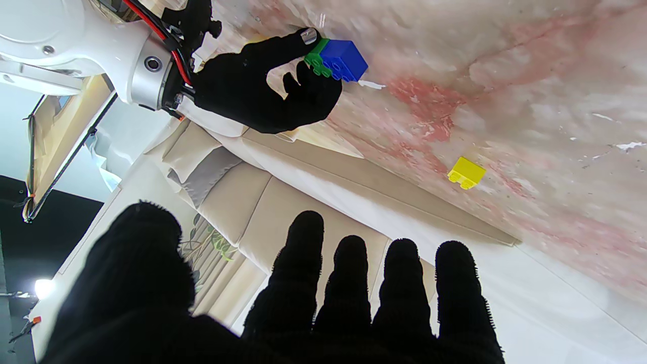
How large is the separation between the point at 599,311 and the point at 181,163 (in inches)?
44.43

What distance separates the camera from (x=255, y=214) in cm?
75.0

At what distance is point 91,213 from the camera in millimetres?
3655

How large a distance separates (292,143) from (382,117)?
48.2cm

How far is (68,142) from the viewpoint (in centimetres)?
165.5

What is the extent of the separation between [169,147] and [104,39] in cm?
94.5

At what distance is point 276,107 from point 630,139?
0.862ft

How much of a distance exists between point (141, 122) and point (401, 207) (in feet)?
7.73

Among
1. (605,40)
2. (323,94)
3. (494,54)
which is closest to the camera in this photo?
(605,40)

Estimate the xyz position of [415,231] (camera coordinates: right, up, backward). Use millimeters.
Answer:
(181, -93, -564)

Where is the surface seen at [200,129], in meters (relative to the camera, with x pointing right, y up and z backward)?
(-0.470, 0.212, -1.021)

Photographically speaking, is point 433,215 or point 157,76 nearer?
point 157,76

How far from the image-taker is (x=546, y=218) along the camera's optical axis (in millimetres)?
328

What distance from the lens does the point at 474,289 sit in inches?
4.48

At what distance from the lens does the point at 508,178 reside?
29.7cm

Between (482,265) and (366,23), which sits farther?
(482,265)

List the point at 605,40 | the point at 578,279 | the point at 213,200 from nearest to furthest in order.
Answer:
the point at 605,40 → the point at 578,279 → the point at 213,200

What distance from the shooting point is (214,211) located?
2.682 ft

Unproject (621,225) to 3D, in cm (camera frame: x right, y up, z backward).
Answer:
(26.3, -3.5, -24.1)

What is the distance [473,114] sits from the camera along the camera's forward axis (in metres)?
0.23

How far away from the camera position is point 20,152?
3.00m

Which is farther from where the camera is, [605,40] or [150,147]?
[150,147]

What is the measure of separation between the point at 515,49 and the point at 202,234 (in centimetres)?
83.0
